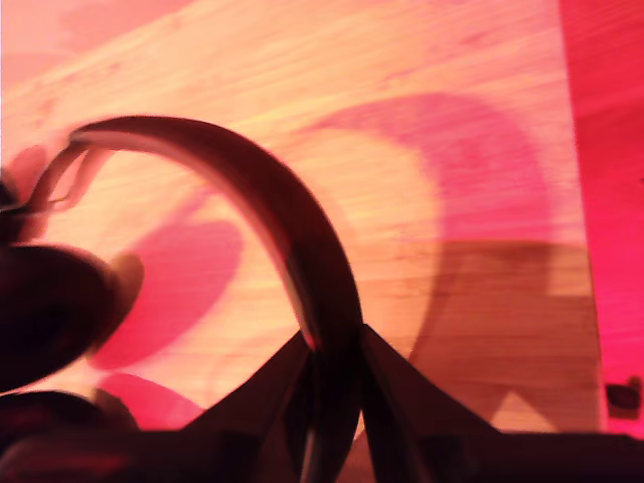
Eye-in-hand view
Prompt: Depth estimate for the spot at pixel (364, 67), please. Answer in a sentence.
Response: The distance between the lens and the spot at pixel (364, 67) is 0.198 m.

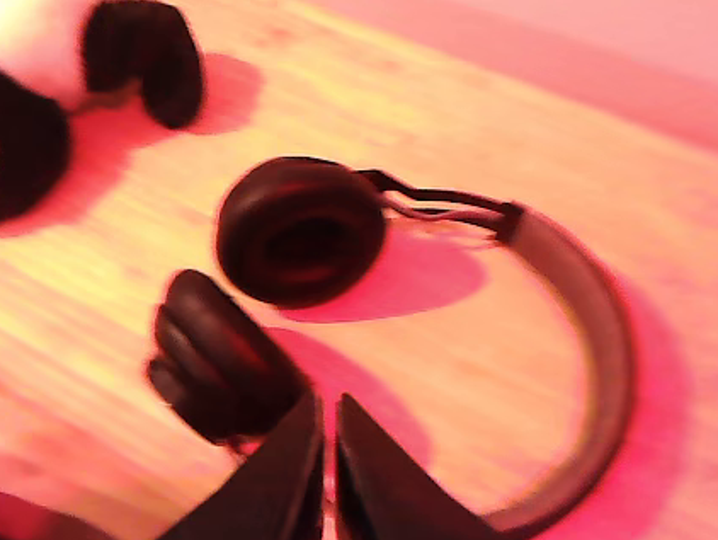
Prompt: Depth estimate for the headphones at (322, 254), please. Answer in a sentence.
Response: The distance between the lens and the headphones at (322, 254) is 0.326 m.

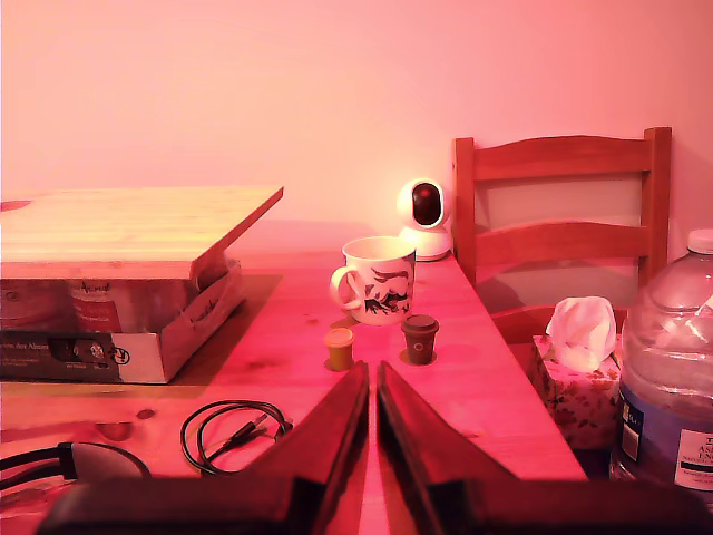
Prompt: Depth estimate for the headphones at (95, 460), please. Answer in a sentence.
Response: The distance between the lens and the headphones at (95, 460) is 0.351 m.

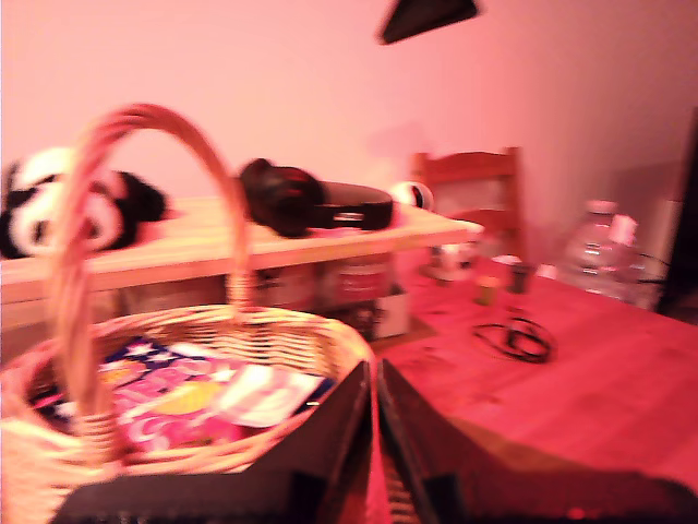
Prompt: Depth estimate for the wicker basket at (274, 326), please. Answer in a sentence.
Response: The distance between the lens and the wicker basket at (274, 326) is 0.362 m.

